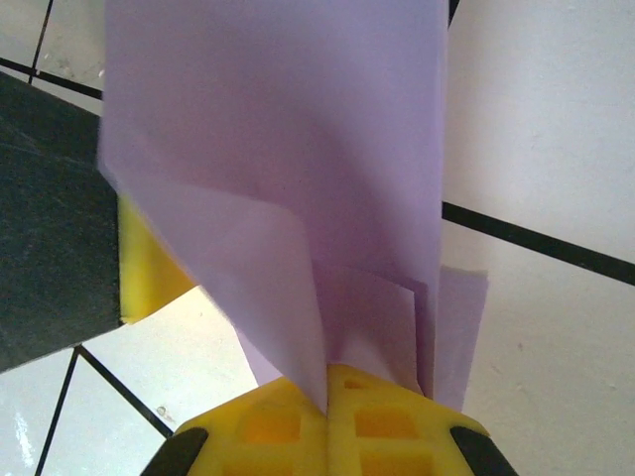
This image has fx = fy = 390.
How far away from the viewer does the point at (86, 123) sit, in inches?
2.6 in
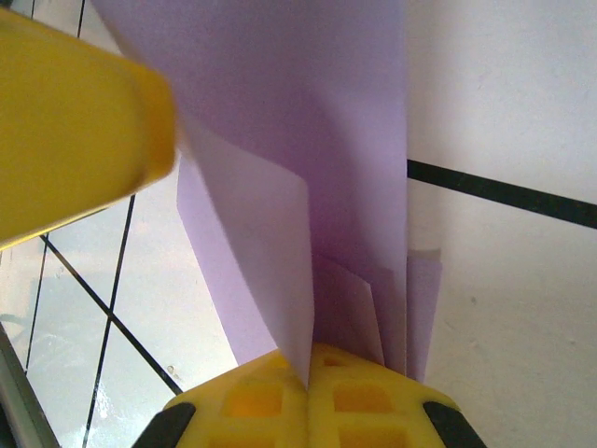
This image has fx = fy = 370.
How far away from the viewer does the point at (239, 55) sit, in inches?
3.5 in
